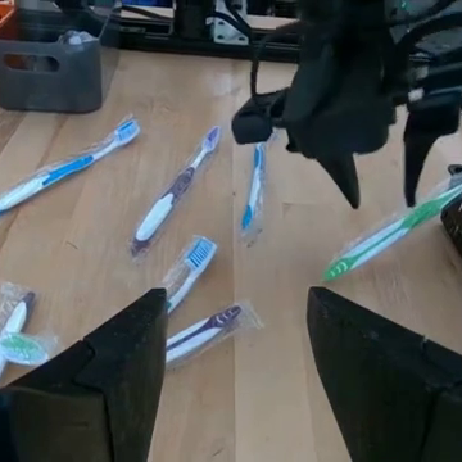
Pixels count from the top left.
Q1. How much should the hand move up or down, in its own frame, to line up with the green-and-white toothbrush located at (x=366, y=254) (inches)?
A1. It's 3.0in down in the gripper's frame.

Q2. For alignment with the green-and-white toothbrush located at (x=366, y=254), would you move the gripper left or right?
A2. For the green-and-white toothbrush located at (x=366, y=254), it's right.

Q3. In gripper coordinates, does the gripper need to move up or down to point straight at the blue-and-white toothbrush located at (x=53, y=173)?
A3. Move down.

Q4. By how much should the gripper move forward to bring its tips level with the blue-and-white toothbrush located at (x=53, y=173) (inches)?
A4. Approx. 11.2in.

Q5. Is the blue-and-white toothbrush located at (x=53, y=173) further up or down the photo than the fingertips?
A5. The blue-and-white toothbrush located at (x=53, y=173) is further up in the photo.

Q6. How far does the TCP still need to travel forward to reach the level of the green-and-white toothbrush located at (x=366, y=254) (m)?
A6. Still 0.206m.

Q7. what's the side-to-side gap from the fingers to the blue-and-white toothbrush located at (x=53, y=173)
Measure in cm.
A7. That's 14.5cm left.

